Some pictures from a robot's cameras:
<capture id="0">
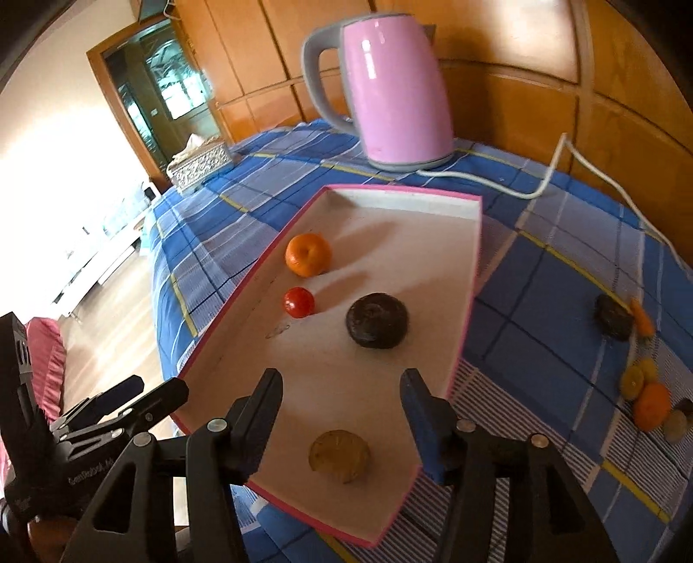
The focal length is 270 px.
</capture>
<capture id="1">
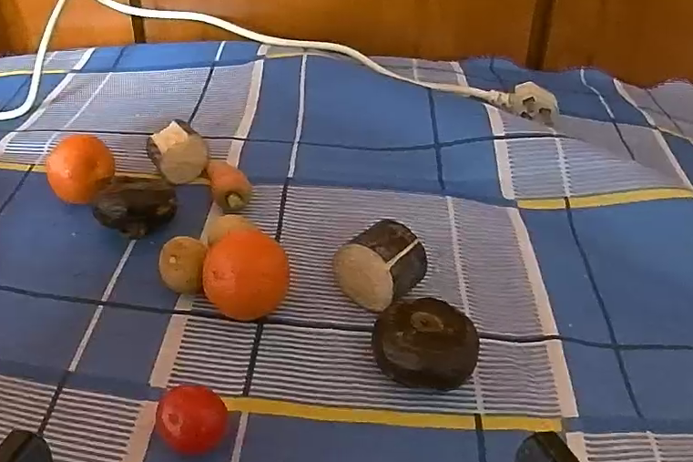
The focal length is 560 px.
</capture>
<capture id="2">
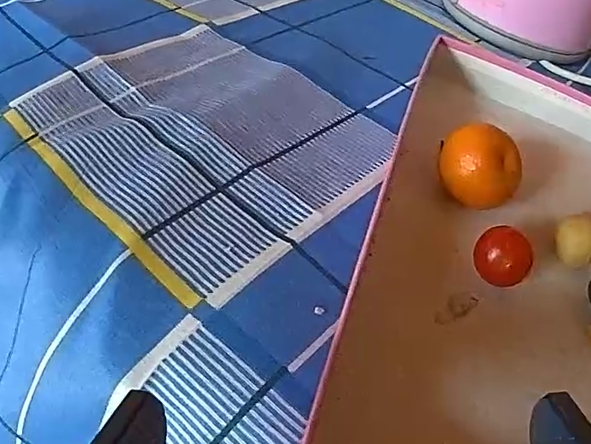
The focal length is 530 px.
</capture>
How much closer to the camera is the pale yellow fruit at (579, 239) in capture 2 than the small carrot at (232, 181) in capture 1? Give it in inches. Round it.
3 inches
